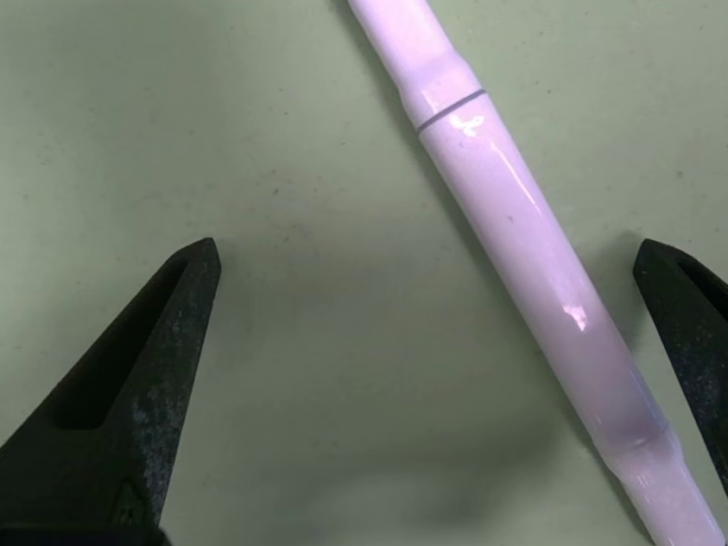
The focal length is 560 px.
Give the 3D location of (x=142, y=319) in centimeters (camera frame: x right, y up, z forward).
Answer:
(-3.7, -0.8, 9.5)

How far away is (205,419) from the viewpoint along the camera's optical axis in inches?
5.20

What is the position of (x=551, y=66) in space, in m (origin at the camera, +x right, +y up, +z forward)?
(0.041, 0.045, 0.120)

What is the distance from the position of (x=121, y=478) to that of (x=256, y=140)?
76 mm

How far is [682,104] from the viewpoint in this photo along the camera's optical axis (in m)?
0.120

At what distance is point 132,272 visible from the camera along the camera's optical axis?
0.129m

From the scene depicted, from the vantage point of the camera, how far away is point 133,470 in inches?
3.10

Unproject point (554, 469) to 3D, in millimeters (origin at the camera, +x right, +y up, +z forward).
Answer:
(45, -46, 129)

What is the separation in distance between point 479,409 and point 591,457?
0.029 meters

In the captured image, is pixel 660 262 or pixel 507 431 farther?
pixel 507 431

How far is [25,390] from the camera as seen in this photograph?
133mm

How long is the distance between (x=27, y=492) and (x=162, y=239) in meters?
0.071

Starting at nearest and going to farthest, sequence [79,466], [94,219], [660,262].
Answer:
[79,466] → [660,262] → [94,219]

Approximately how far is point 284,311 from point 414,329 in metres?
0.030

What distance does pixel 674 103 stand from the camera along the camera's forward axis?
120 millimetres

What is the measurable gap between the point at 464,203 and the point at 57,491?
0.083 metres

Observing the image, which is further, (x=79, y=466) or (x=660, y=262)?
(x=660, y=262)

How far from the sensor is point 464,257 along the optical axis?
0.411ft

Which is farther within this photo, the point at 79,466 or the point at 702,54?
the point at 702,54

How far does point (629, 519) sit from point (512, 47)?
0.371ft

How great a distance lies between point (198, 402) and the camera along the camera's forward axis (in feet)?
0.432

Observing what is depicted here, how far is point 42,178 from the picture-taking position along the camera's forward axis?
0.128 meters

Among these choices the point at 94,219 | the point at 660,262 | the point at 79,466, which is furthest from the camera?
the point at 94,219
